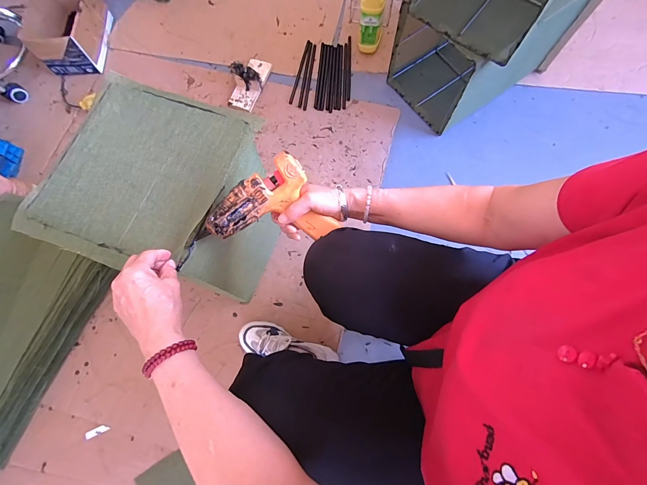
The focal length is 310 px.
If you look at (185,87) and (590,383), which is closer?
(590,383)

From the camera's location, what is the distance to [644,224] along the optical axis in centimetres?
21.7

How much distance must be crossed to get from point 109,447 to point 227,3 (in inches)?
56.38

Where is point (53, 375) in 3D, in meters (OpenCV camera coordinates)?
(-0.692, 0.342, 0.798)

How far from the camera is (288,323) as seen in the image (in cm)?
82.4

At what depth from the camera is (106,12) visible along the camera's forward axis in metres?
1.107

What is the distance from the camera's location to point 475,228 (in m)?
0.423

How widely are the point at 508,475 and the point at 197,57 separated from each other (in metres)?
1.304

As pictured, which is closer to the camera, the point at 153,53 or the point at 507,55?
the point at 507,55

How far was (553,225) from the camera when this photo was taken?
325 millimetres

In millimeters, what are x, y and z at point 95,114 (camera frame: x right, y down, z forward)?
(-389, -219, 530)

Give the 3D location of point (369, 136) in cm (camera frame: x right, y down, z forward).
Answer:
(14.5, -32.9, 96.6)

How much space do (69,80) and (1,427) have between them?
1.034 metres

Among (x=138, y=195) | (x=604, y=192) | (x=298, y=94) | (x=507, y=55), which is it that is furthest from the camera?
(x=298, y=94)

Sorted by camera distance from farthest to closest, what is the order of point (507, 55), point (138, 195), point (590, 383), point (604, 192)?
point (507, 55), point (138, 195), point (604, 192), point (590, 383)

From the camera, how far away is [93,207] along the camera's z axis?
0.478 metres

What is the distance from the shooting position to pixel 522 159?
0.933m

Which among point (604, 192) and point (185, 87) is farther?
point (185, 87)

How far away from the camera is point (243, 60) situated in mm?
1048

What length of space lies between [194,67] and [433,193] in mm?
1012

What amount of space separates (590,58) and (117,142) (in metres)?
1.357

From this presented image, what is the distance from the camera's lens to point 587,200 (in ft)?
0.897

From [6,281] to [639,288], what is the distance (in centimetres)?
112.1
